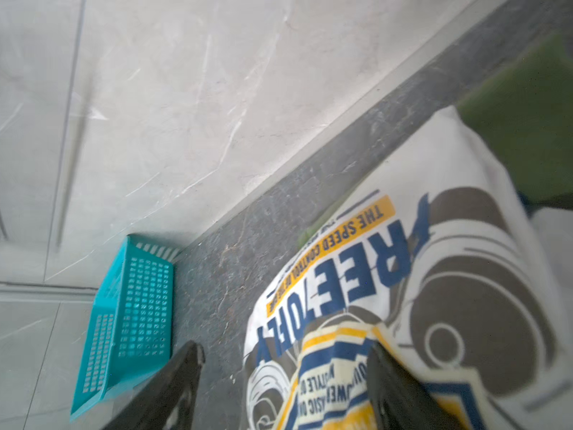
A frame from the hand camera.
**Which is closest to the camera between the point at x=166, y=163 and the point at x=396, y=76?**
The point at x=396, y=76, by the look of it.

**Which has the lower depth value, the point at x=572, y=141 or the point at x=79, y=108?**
The point at x=572, y=141 is the nearer one.

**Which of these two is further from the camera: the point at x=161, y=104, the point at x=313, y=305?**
The point at x=161, y=104 is the more distant one.

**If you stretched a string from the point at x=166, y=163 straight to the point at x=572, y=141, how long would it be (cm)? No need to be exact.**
Around 36 centimetres, point to point.

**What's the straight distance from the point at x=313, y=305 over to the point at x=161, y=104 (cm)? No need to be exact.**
Just about 23 centimetres.

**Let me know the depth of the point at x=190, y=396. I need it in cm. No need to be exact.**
About 8 centimetres.

